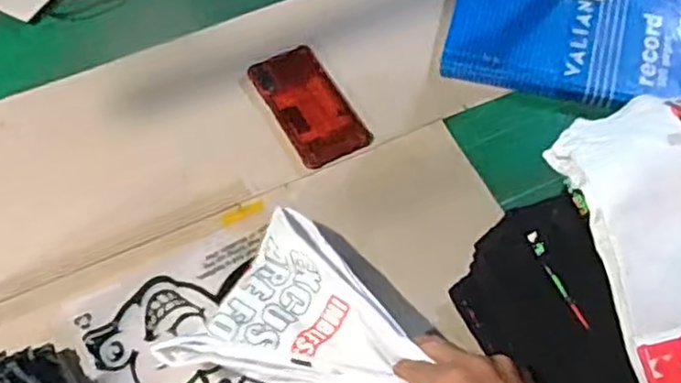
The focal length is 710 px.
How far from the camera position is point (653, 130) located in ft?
1.606

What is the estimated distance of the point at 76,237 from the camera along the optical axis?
754 millimetres

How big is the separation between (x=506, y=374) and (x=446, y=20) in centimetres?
50.9

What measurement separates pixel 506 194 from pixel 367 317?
0.258m

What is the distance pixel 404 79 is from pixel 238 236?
10.94 inches

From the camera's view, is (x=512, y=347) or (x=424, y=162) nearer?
(x=512, y=347)

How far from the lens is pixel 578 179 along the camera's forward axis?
48.5cm

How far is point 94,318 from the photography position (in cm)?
68.0

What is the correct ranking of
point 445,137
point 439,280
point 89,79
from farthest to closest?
point 89,79
point 445,137
point 439,280

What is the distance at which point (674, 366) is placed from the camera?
42.9 cm

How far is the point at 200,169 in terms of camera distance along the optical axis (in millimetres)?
794

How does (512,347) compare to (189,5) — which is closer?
(512,347)

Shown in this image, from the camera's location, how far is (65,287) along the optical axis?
0.707 m

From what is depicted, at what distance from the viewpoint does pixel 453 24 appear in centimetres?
86.8

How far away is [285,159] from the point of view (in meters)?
0.783

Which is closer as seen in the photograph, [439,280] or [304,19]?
[439,280]

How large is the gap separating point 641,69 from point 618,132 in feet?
1.148

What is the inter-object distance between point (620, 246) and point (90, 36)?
28.19 inches

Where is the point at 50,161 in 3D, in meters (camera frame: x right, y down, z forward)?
(-0.324, -0.030, 0.814)

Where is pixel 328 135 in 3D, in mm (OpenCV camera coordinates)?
(-12, -59, 782)

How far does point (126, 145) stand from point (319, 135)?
0.222 meters

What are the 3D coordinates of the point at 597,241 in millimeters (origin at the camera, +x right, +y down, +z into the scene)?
(171, 34, 464)

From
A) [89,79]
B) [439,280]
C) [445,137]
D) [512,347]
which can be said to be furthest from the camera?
[89,79]
